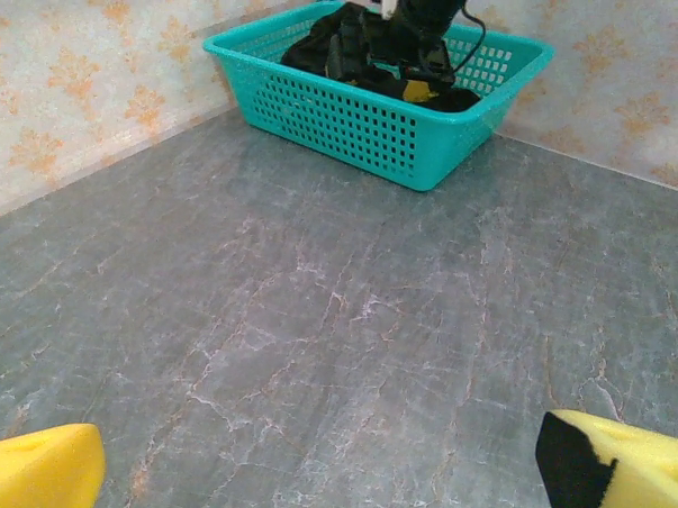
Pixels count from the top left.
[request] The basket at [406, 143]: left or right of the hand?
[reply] right
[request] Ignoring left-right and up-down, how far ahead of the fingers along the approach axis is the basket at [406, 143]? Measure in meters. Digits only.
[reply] 0.371
